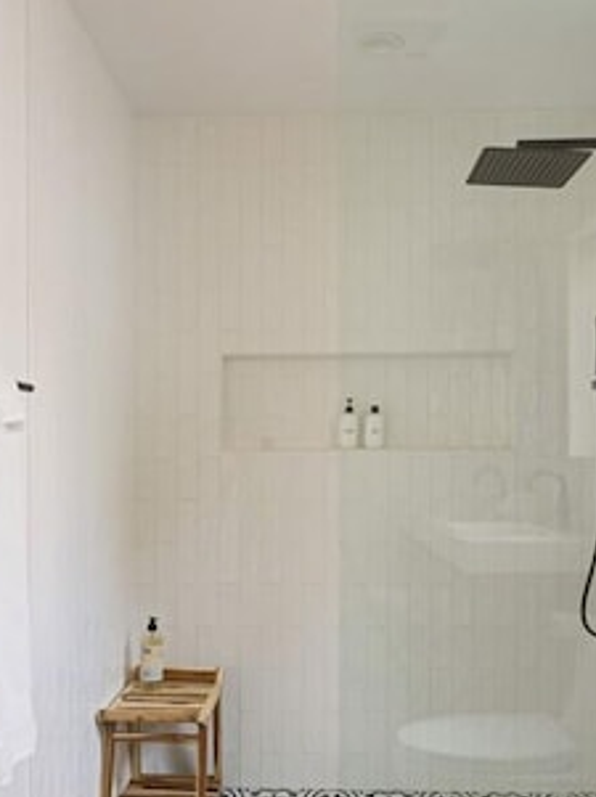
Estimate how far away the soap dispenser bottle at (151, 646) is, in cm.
287.9
